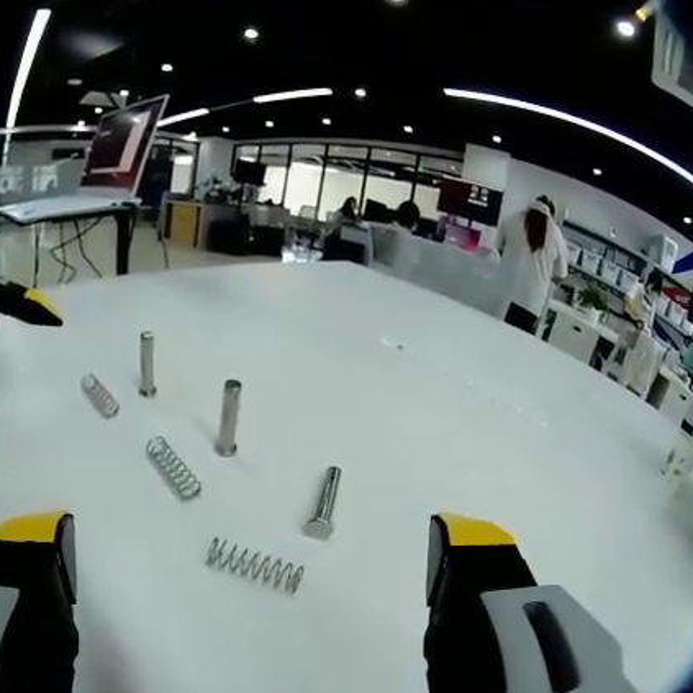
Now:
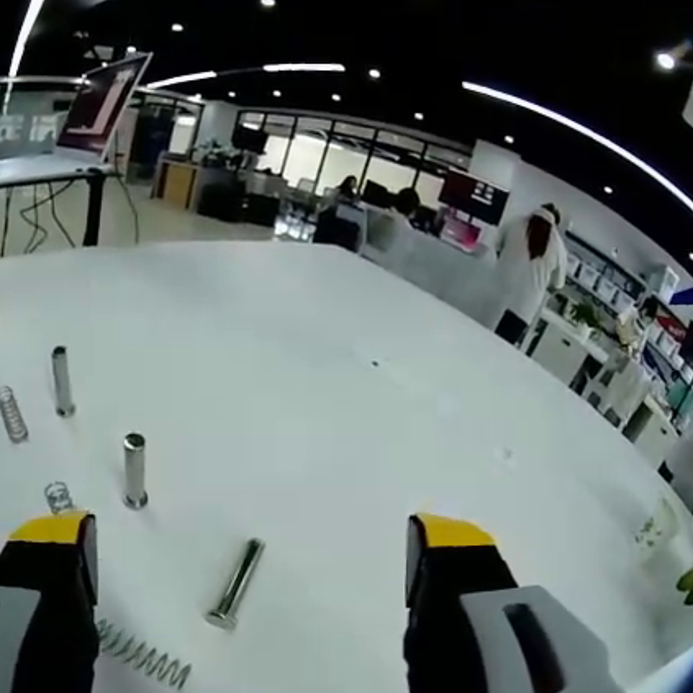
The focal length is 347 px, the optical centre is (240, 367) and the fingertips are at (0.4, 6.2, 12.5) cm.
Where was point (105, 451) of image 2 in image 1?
[192, 417]
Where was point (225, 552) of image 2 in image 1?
[310, 479]
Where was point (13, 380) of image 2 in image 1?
[95, 371]
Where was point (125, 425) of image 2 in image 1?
[203, 399]
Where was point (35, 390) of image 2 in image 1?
[114, 379]
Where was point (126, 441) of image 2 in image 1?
[226, 385]
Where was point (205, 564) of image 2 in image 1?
[295, 490]
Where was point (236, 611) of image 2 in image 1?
[329, 521]
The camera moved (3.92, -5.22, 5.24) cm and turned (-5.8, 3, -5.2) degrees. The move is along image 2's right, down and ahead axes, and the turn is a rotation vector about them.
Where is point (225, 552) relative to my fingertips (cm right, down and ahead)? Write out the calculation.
Same point in image 1: (310, 479)
Lens distortion: too large to triangulate
Depth ≈ 18.9 cm
Right of the camera ≈ -0.9 cm
Down from the camera ≈ 11.2 cm
Offset = (right, down, depth) − fingertips = (-0.9, 11.2, 18.9) − (0.4, 6.2, 12.5) = (-1.3, 5.0, 6.4) cm
If I closed now, would that point be between the fingertips? no
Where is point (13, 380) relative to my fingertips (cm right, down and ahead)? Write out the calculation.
Same point in image 1: (95, 371)
Lens distortion: too large to triangulate
Depth ≈ 26.4 cm
Right of the camera ≈ -20.3 cm
Down from the camera ≈ 1.2 cm
Offset = (right, down, depth) − fingertips = (-20.3, 1.2, 26.4) − (0.4, 6.2, 12.5) = (-20.7, -5.0, 13.9) cm
If I closed now, would that point be between the fingertips? no
